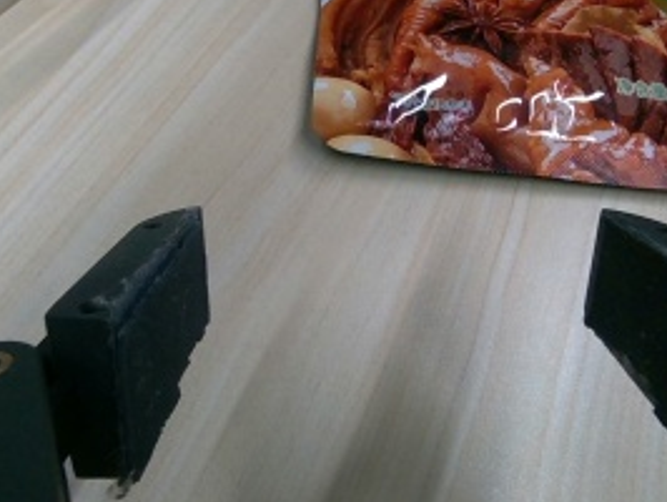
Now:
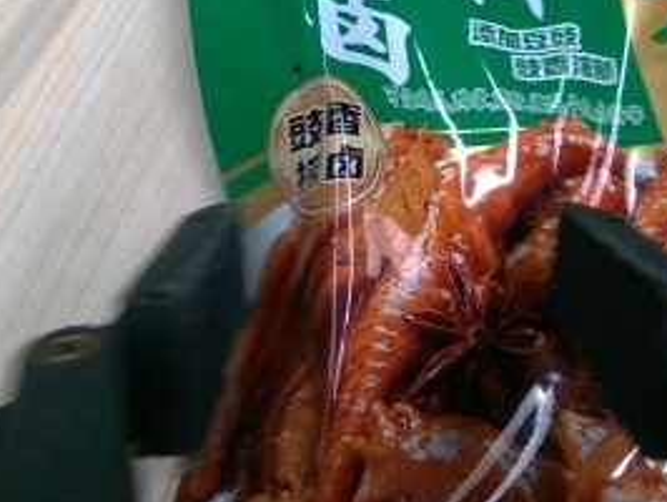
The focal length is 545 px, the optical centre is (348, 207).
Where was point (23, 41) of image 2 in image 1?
out of view
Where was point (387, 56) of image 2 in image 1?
out of view
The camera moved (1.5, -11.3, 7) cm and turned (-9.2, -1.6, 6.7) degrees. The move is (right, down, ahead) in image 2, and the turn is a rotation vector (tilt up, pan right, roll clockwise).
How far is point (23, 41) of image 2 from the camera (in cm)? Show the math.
Same point in image 1: out of view, so can't triangulate
Estimated depth ≈ 12.7 cm
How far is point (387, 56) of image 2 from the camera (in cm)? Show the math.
Same point in image 1: out of view, so can't triangulate
Estimated depth ≈ 11.0 cm
